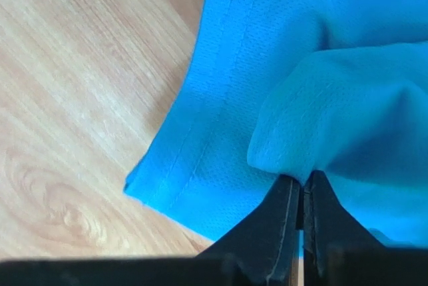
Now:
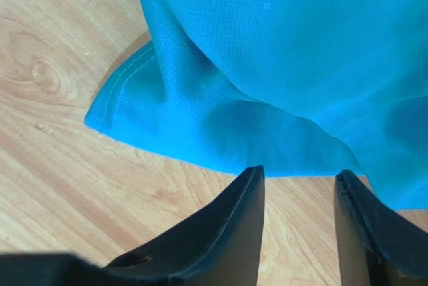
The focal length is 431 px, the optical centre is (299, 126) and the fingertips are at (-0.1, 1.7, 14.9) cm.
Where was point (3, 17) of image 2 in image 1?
[42, 170]
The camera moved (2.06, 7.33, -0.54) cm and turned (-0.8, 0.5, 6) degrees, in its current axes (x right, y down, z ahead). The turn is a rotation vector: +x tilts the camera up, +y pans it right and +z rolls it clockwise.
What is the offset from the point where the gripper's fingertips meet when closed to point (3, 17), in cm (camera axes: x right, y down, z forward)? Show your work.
Same point in image 1: (42, 170)
Lens distortion: small
With the camera's turn undone = (42, 170) rotated by (0.8, -0.5, -6) degrees = (43, 191)
Disparity in y = 191 - 17 = 174 px
Pixels from centre = 191 - 126 = 65 px
Depth = (focal length · move down - pixels from centre · move ahead) / disparity = (431 · 7.33 - 65 · (-0.54)) / 174 = (3159.23 - (-35.1)) / 174 = 3194.33 / 174 = 18.4 cm
Right of the camera ≈ -12.8 cm
Down from the camera ≈ -4.7 cm
From the fingertips = (right, down, depth) - fingertips = (-12.8, -4.7, 18.4) - (-0.1, 1.7, 14.9) = (-12.7, -6.4, 3.5) cm
Between the fingers? no
